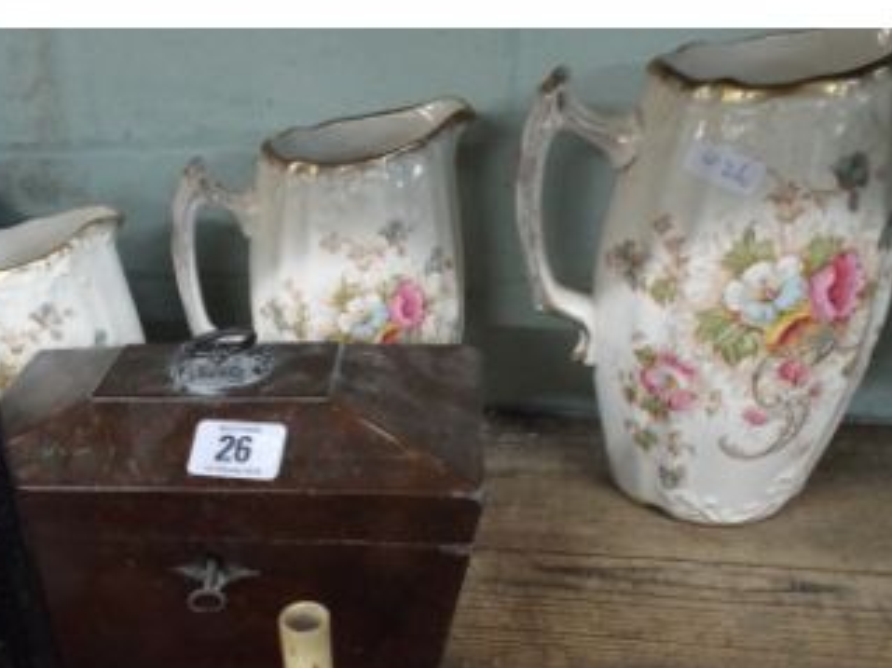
true distance the wooden tea caddy at [250, 538] to the point at [392, 51] (inches) ... 14.1
depth at the point at [113, 661] (inches) ... 28.4
the wooden tea caddy at [250, 538] range from camera (inches) ... 25.4
depth of the jug handle at [529, 191] (inches) ... 30.3
farther from camera (the point at [331, 462] vs the point at [392, 51]) ... point at [392, 51]
the point at [384, 171] camera distance (inches) ... 29.8
spatial distance the jug handle at [529, 191] to the point at [331, 462] (inches) ... 9.6
